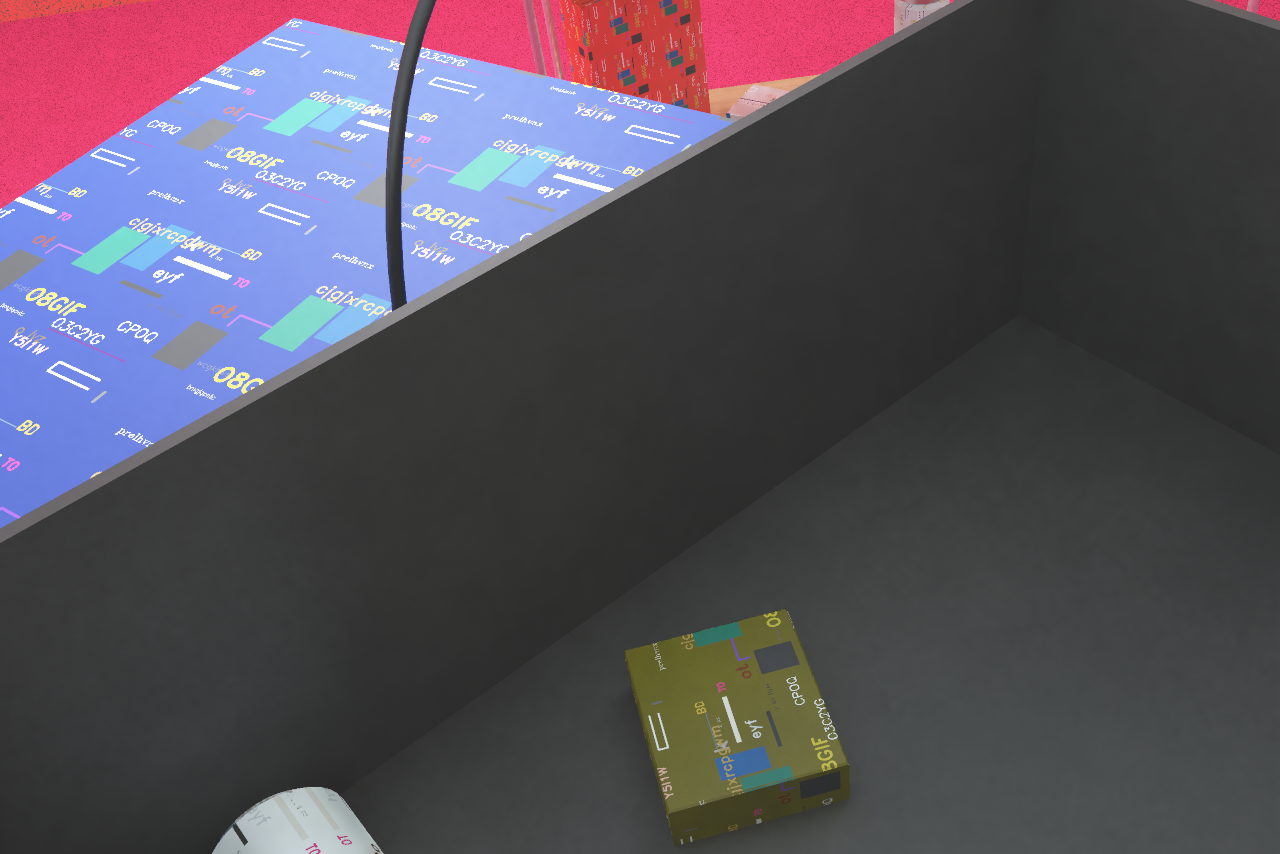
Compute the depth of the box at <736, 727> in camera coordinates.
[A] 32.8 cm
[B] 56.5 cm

[B] 56.5 cm

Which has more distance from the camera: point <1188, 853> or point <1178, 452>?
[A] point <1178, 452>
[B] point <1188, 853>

[A] point <1178, 452>

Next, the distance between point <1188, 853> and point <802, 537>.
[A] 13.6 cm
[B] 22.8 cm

[B] 22.8 cm

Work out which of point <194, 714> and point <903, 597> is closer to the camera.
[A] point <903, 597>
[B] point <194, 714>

[B] point <194, 714>

